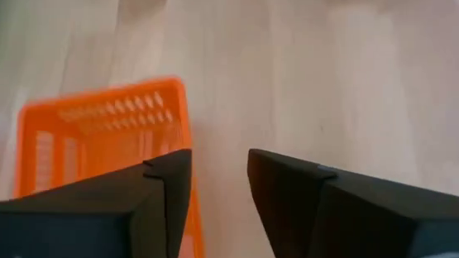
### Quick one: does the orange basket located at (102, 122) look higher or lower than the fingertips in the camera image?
Higher.

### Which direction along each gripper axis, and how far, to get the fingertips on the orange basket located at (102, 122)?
0.090 metres left; 0.028 metres down; 0.115 metres forward.

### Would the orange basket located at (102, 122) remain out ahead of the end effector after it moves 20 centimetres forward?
Nope.

